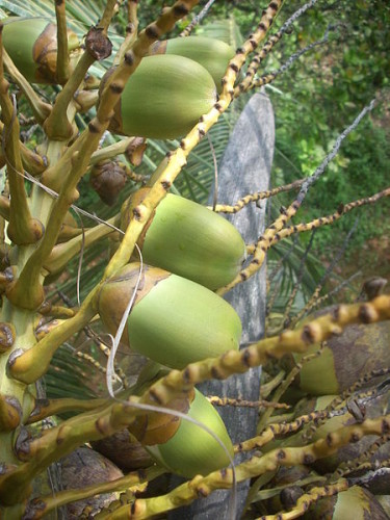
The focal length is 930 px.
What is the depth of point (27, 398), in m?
0.598
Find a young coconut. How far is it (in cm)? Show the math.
Position in the image: (169, 316)
Edge pixels: (99, 291), (238, 341)
Apparent span = √((238 − 99)² + (341 − 291)²) = 148 px
Actual span ≈ 9.1 cm
Depth = focal length × actual span / apparent span = 930 × 9.1 / 148 = 57.2 cm
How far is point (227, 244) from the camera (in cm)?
64.6
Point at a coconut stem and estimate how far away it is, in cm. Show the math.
Position in the image: (256, 198)
Edge pixels: (215, 211), (304, 181)
Apparent span = √((304 − 215)² + (211 − 181)²) = 94 px
Actual span ≈ 6.9 cm
Depth = focal length × actual span / apparent span = 930 × 6.9 / 94 = 68.3 cm
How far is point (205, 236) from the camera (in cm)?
64.0
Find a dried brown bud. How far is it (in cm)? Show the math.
Position in the image: (107, 180)
Edge pixels: (107, 161), (109, 205)
Apparent span = √((109 − 107)² + (205 − 161)²) = 44 px
Actual span ≈ 3.7 cm
Depth = focal length × actual span / apparent span = 930 × 3.7 / 44 = 78.2 cm
